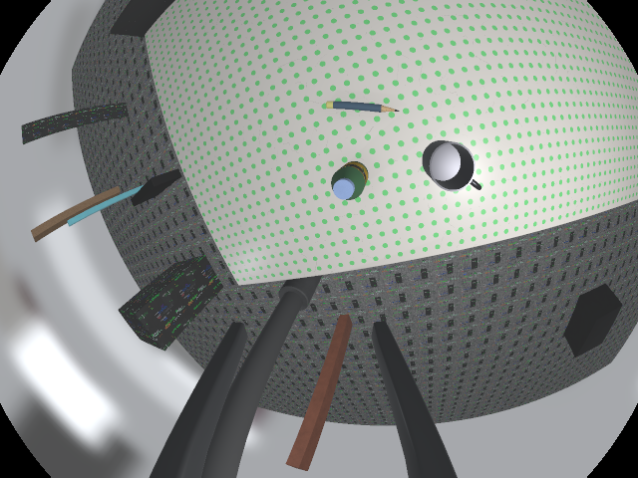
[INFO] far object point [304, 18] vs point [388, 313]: Point [388, 313].
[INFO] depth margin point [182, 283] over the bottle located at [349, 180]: 145.6 centimetres.
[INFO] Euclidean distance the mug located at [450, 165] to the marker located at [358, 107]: 20.1 centimetres.
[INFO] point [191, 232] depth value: 200.8 centimetres.
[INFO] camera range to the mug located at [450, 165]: 35.4 centimetres.
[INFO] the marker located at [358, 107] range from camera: 34.7 centimetres.
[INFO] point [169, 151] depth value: 165.4 centimetres.
